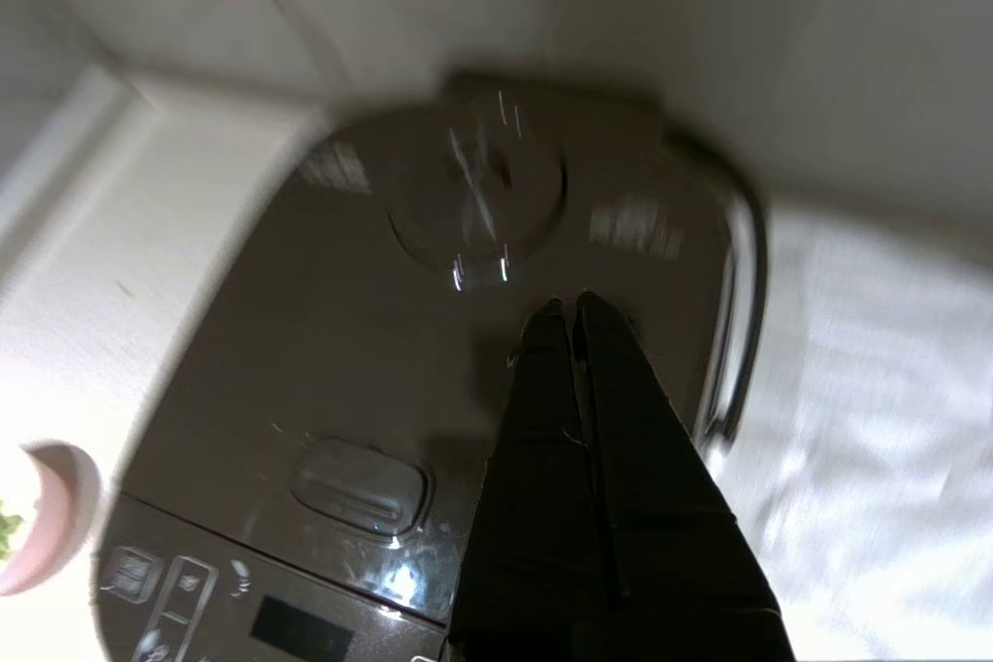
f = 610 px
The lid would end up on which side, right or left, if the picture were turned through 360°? left
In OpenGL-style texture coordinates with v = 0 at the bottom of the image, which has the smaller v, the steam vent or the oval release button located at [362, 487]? the oval release button
